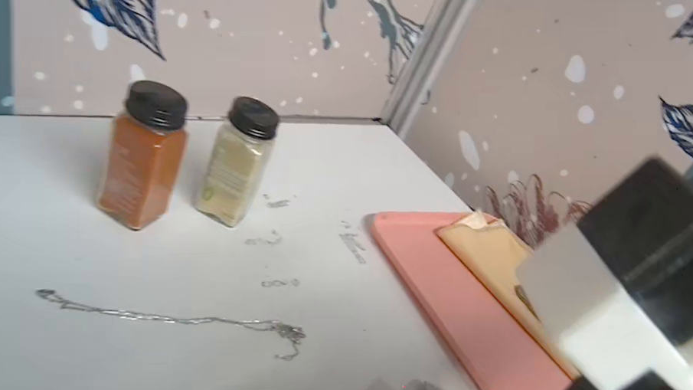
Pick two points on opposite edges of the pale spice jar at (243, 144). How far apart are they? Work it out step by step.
Actual size ≈ 11.0 cm
Edge pixels: (217, 220), (258, 101)
Size in the image = √((258 - 217)² + (220 - 101)²) = 126 px
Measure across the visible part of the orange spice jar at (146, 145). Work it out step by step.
Actual size ≈ 11.2 cm
Edge pixels: (126, 226), (162, 84)
Size in the image = √((162 - 126)² + (226 - 84)²) = 146 px
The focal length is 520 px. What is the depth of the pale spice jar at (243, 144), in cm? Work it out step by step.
Distance from the camera = focal length · actual size / size in the image = 520 · 11.0 / 126 = 45.4 cm
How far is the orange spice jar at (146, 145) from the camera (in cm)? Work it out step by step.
Distance from the camera = focal length · actual size / size in the image = 520 · 11.2 / 146 = 39.9 cm
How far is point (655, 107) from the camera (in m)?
0.688
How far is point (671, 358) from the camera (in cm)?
12.5
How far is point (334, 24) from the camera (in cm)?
71.1
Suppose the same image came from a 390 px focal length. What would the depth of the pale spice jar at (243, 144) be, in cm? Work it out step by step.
Distance from the camera = focal length · actual size / size in the image = 390 · 11.0 / 126 = 34.0 cm
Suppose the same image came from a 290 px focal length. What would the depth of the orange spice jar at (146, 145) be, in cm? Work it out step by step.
Distance from the camera = focal length · actual size / size in the image = 290 · 11.2 / 146 = 22.2 cm
